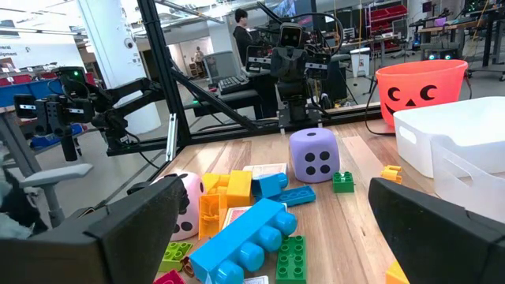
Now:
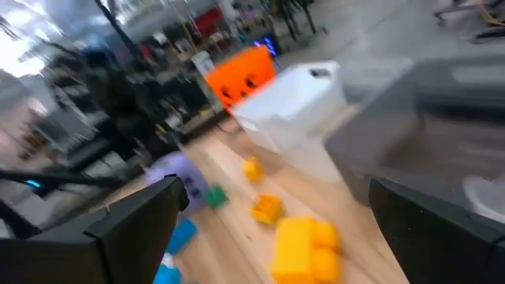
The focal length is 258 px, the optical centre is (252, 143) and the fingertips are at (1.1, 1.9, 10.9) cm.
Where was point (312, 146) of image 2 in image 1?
[491, 185]
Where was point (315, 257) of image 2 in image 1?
out of view
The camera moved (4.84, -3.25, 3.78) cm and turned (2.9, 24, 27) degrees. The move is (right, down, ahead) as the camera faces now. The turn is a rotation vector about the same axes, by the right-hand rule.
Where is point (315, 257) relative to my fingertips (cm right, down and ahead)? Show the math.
In image 1: out of view, so can't triangulate
Depth by eye ≈ 23.4 cm
Right of the camera ≈ 5.8 cm
Down from the camera ≈ 10.5 cm
Offset = (right, down, depth) - fingertips = (5.8, 10.5, 23.4) - (1.1, 1.9, 10.9) = (4.7, 8.6, 12.5) cm
Between the fingers? no
